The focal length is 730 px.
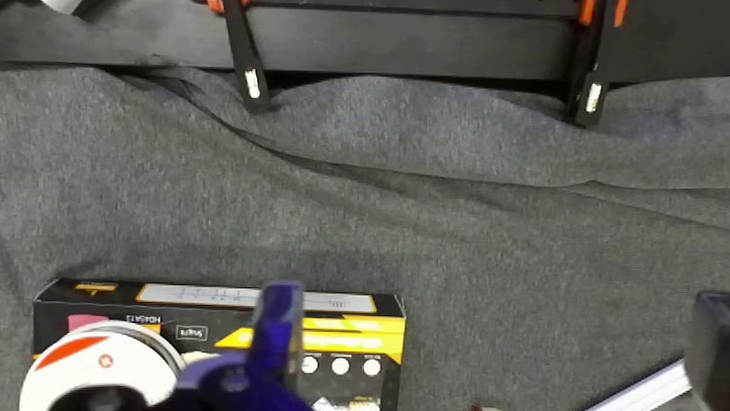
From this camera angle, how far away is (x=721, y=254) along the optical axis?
21.84 inches

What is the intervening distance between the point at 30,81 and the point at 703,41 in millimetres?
472

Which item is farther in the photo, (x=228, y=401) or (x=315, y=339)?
(x=315, y=339)

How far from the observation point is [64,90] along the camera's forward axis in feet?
1.655

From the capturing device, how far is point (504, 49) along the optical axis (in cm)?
51.7

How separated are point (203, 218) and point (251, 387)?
42.3 cm

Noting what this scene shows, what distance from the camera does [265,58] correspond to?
506 millimetres

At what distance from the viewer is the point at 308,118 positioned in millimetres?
487

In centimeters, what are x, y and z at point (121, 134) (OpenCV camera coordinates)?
(-17.1, -5.0, 51.2)

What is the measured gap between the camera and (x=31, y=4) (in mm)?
494

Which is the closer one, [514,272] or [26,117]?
[26,117]

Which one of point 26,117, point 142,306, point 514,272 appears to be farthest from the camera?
point 514,272

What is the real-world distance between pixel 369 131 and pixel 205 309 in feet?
0.528

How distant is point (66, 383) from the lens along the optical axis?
446 millimetres

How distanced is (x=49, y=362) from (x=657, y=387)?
440 mm

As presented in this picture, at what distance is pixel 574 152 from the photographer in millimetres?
499

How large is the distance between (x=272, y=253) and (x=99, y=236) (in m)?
0.123

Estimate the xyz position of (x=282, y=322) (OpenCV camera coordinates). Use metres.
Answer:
(-0.016, 0.023, 0.140)

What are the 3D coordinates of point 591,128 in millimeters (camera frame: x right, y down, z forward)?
(155, -53, 499)

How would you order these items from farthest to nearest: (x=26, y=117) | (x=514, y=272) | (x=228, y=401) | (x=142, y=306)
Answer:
(x=514, y=272) > (x=26, y=117) > (x=142, y=306) > (x=228, y=401)

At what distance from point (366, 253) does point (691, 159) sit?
0.240 meters

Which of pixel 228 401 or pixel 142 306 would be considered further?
pixel 142 306

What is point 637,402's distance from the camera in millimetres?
561
